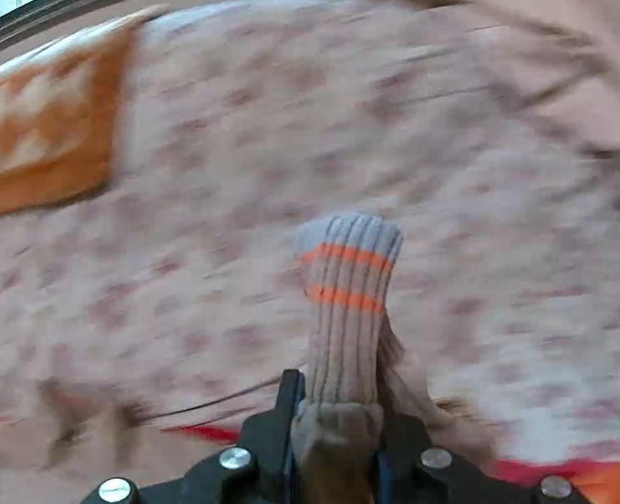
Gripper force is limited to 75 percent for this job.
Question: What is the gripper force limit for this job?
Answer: 75 percent

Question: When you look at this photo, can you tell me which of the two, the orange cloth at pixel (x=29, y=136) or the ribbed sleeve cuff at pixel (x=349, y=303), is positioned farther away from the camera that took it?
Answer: The orange cloth.

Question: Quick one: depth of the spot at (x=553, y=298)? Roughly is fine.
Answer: About 43 centimetres.

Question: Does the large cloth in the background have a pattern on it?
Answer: Yes, a blotchy pattern

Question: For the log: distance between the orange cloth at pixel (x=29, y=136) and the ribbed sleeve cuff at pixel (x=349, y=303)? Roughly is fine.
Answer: About 55 centimetres.

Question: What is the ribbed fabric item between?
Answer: The two black gripper jaws

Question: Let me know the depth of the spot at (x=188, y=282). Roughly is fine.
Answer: About 46 centimetres.

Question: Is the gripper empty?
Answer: No, it is holding a piece of ribbed fabric.

